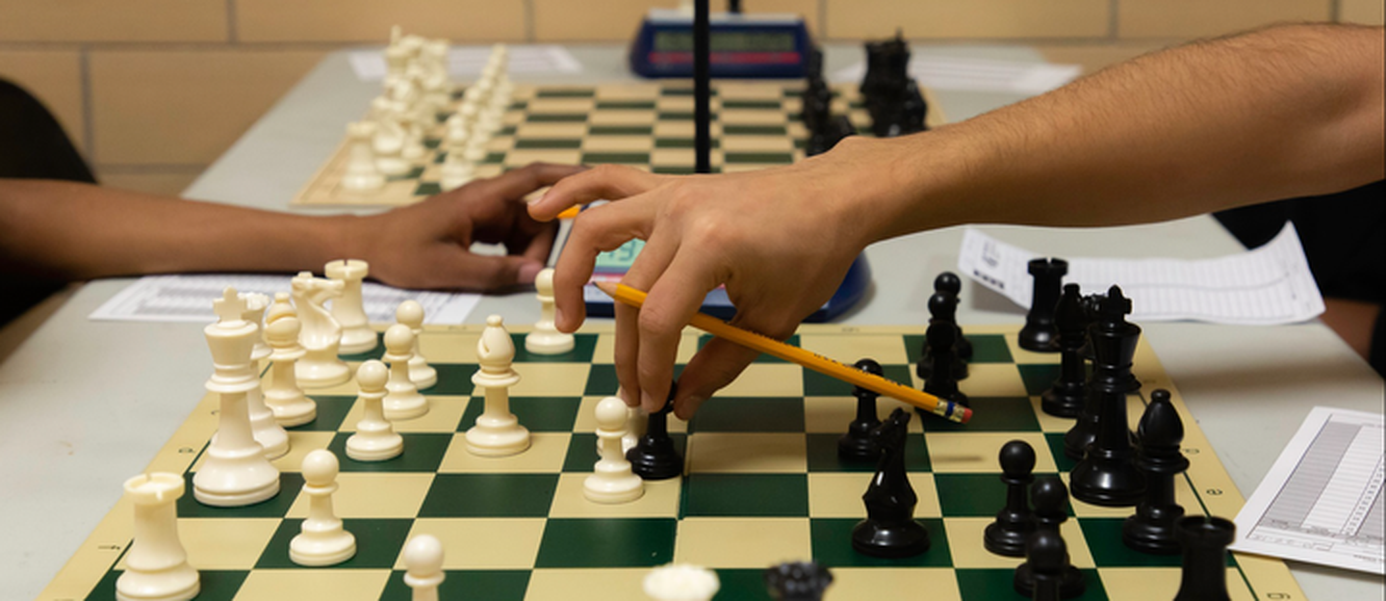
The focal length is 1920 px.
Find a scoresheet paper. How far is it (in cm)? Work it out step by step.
Pixel: (210, 289)
Opposite edges: (106, 301), (476, 301)
Size in pixels = 476 - 106 = 370 px
Actual size ≈ 20.8 cm
Distance from the camera = focal length * actual size / size in pixels = 1920 * 20.8 / 370 = 107.9 cm
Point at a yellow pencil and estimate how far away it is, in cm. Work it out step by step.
Pixel: (801, 359)
Opposite edges: (597, 282), (971, 417)
Size in pixels = sqrt((971 - 597)^2 + (417 - 282)^2) = 398 px
Actual size ≈ 17.8 cm
Distance from the camera = focal length * actual size / size in pixels = 1920 * 17.8 / 398 = 85.9 cm
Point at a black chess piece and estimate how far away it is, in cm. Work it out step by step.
Pixel: (1109, 393)
Opposite edges: (1107, 505), (1115, 287)
Size in pixels = sqrt((1115 - 1107)^2 + (505 - 287)^2) = 218 px
Actual size ≈ 9.4 cm
Distance from the camera = focal length * actual size / size in pixels = 1920 * 9.4 / 218 = 82.8 cm
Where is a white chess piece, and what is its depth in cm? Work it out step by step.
Pixel: (233, 432)
Opposite edges: (230, 287), (235, 505)
Size in pixels = sqrt((235 - 230)^2 + (505 - 287)^2) = 218 px
Actual size ≈ 9.3 cm
Distance from the camera = focal length * actual size / size in pixels = 1920 * 9.3 / 218 = 81.9 cm
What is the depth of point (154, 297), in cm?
108.8
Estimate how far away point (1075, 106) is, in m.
0.895
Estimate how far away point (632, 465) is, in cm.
85.1
